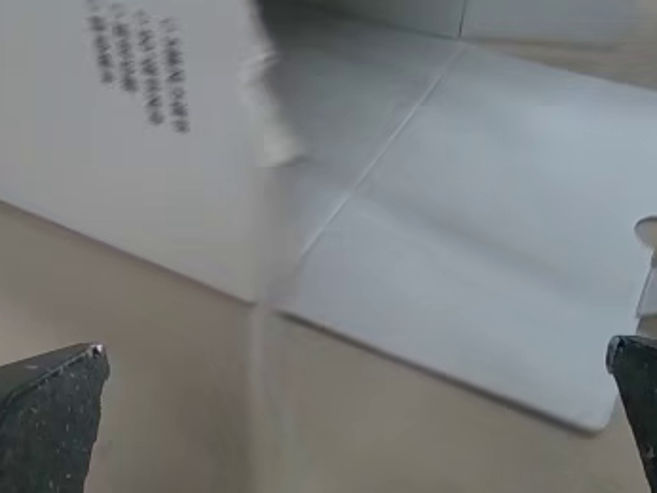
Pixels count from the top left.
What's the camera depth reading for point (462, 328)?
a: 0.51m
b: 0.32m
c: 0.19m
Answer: c: 0.19m
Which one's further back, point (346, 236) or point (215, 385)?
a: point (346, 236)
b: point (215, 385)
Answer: a: point (346, 236)
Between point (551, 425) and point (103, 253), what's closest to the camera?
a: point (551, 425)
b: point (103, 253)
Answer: a: point (551, 425)
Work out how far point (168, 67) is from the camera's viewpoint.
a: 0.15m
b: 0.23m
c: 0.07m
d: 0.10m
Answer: a: 0.15m
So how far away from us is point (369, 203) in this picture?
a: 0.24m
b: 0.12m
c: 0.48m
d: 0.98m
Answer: a: 0.24m
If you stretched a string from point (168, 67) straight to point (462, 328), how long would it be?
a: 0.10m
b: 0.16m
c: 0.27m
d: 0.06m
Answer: a: 0.10m
